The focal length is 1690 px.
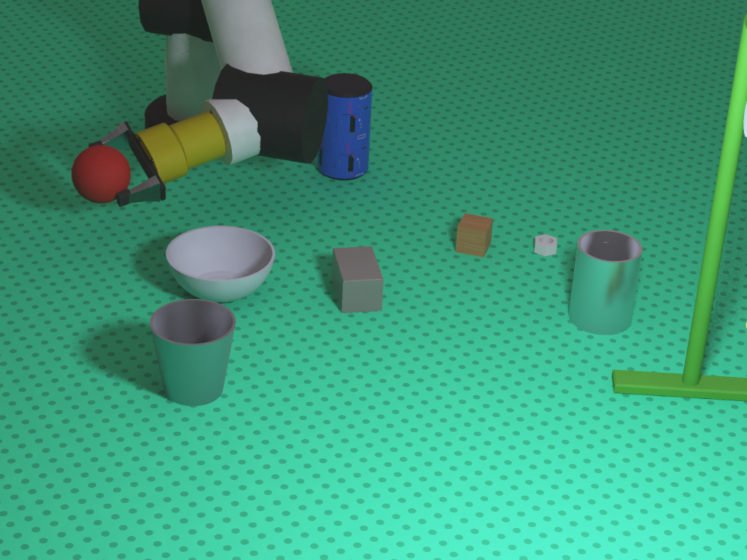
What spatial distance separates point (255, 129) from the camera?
195.9 centimetres

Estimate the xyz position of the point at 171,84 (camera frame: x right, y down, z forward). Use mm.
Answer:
(-258, -251, 2161)

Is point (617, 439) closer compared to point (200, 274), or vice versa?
point (617, 439)

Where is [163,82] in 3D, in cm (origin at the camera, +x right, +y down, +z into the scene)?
(-29.3, -27.7, 236.0)

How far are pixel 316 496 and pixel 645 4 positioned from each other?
136.0 cm

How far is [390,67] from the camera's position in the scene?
243.7 centimetres

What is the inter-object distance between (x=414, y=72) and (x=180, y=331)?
0.817 meters

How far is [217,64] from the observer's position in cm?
214.4

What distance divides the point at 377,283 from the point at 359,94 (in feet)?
1.048

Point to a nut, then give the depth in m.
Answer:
(546, 245), 1.992 m

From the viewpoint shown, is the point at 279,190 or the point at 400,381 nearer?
the point at 400,381

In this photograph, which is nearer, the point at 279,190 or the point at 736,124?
the point at 736,124

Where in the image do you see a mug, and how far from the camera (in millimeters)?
(605, 281), 1822 millimeters

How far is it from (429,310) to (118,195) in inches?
14.74

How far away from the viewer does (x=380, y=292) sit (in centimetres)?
186.4

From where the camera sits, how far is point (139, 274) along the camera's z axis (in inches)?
75.63

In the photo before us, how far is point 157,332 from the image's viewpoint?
1671 mm

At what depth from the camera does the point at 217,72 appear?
215.1cm

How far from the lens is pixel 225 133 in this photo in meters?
1.953
